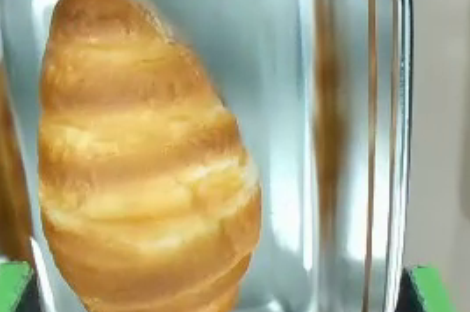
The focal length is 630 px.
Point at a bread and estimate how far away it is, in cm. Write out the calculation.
Location: (148, 183)
Endpoints: (39, 185), (258, 185)
Span in pixels = 258 - 39 = 219 px
True span ~ 6.6 cm
Distance from the camera = focal length * true span / span in pixels = 630 * 6.6 / 219 = 19.0 cm
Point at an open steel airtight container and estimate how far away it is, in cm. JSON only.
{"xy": [393, 104], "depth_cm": 16.6}
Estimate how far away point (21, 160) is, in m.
0.208
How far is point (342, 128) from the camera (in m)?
0.199
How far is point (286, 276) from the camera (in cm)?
23.6
